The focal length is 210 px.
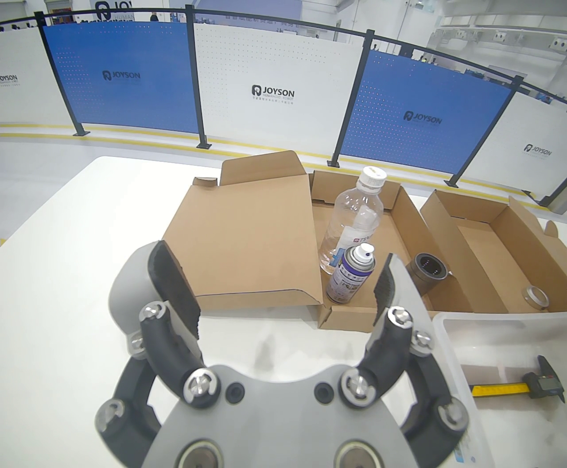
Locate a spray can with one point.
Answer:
(352,274)

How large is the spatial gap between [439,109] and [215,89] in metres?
2.127

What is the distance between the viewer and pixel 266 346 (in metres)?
0.281

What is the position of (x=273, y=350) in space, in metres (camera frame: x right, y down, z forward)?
(-0.007, 0.143, 0.279)

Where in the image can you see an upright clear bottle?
[354, 221]

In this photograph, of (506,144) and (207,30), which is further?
(506,144)

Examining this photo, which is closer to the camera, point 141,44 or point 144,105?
point 141,44

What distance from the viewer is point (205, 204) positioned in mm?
437

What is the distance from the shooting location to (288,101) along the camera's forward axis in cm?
197.8

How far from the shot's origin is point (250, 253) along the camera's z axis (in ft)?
1.091

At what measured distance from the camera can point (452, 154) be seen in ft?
7.203

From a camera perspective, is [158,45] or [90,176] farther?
[158,45]

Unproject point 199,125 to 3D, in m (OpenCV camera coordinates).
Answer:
(-0.835, -1.237, 2.178)

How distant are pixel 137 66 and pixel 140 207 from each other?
7.642 ft

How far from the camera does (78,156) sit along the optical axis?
2.023 m

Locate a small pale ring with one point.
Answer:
(535,298)

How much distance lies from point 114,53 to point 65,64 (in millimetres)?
591

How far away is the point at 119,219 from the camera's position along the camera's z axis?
40.1 centimetres

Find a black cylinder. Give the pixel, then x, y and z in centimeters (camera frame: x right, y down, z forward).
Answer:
[427, 267], at (23.2, 3.8, 32.4)

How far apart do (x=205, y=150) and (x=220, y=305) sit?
233.5 centimetres

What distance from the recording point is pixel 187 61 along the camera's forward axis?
1.788m
